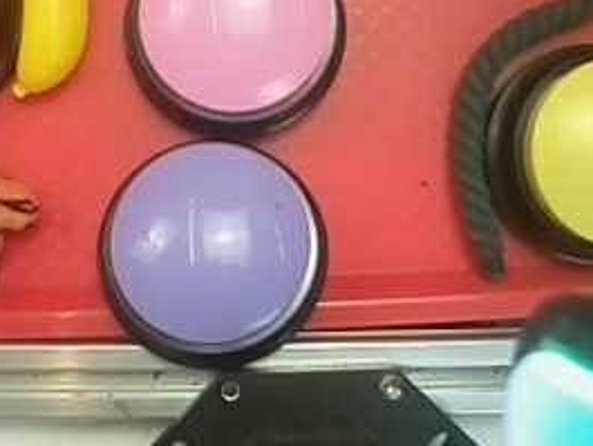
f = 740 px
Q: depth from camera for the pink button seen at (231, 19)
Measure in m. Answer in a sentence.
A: The pink button seen at (231, 19) has a depth from the camera of 0.285 m.
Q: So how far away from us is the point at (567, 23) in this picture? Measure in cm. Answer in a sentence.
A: The point at (567, 23) lies at roughly 31.5 cm from the camera.
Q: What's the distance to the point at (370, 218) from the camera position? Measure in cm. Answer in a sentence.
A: In this image, the depth of the point at (370, 218) is roughly 31.7 cm.
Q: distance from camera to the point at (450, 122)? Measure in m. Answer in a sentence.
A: The distance from the camera to the point at (450, 122) is 0.319 m.
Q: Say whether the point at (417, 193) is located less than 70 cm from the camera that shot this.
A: yes
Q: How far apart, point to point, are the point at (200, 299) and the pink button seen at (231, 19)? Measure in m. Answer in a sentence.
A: The point at (200, 299) and the pink button seen at (231, 19) are 0.109 m apart.
